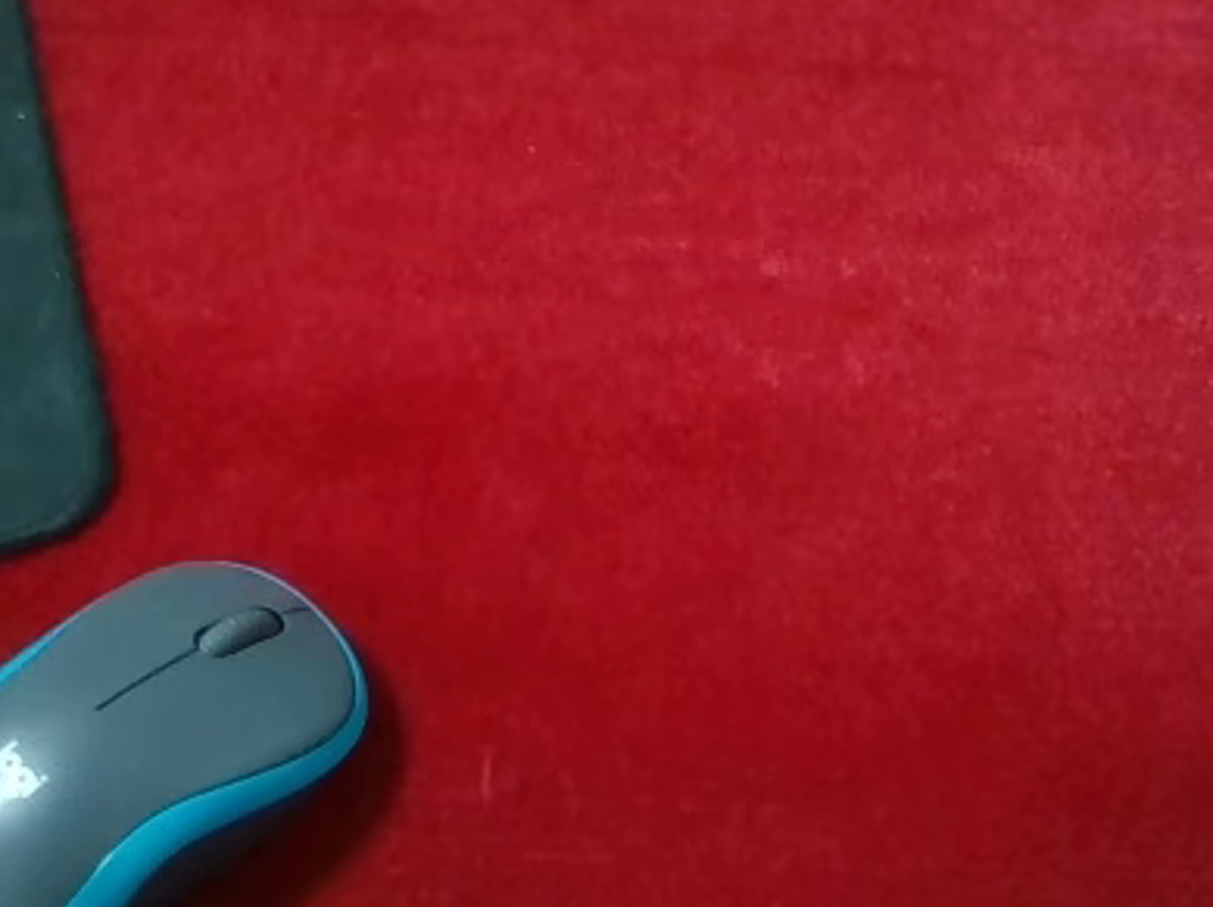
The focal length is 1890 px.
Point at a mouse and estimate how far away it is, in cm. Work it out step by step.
Pixel: (160, 727)
Opposite edges: (15, 655), (187, 873)
Size in pixels = √((187 − 15)² + (873 − 655)²) = 278 px
True size ≈ 5.4 cm
Depth = focal length × true size ÷ size in pixels = 1890 × 5.4 ÷ 278 = 36.7 cm
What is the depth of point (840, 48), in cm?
50.7
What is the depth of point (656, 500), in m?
0.419
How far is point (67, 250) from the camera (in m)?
0.466
